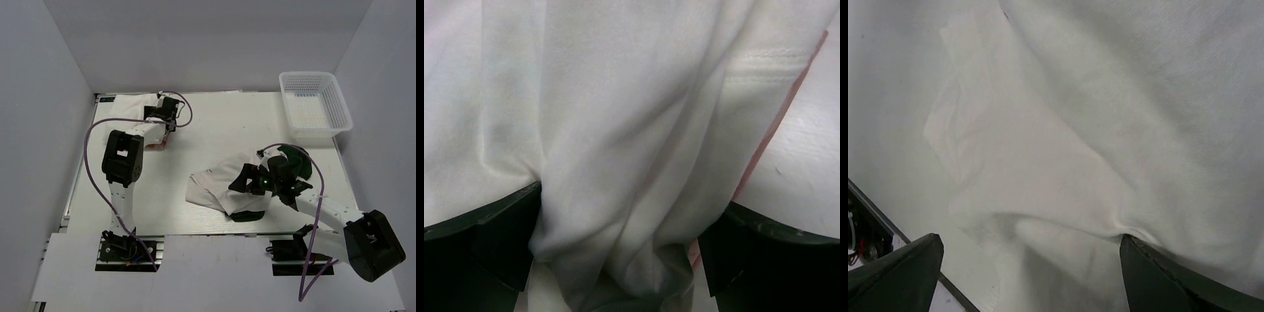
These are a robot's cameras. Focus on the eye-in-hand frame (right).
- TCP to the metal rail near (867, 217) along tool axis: 192mm.
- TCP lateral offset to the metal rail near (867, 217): Left by 241mm.
